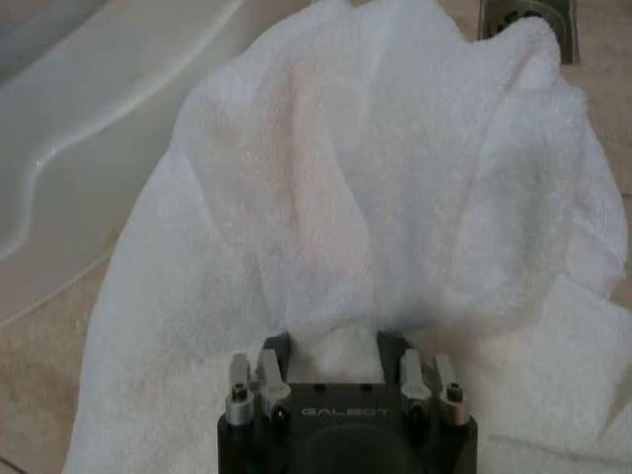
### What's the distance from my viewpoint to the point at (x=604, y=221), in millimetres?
179 millimetres

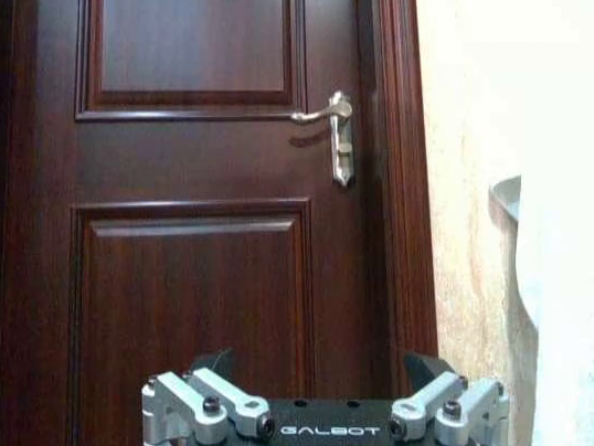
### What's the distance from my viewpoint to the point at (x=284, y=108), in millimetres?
696 millimetres

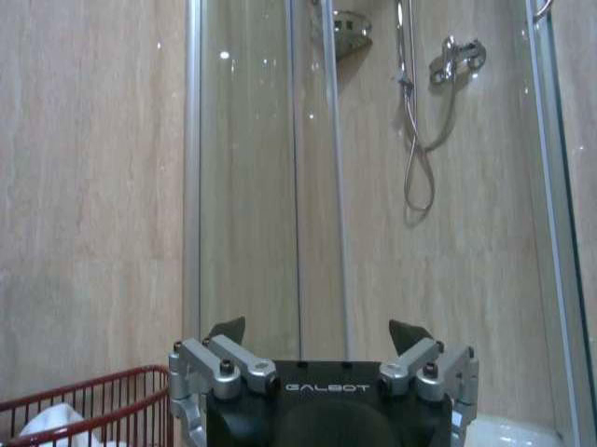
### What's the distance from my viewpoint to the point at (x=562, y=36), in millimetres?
1065 millimetres

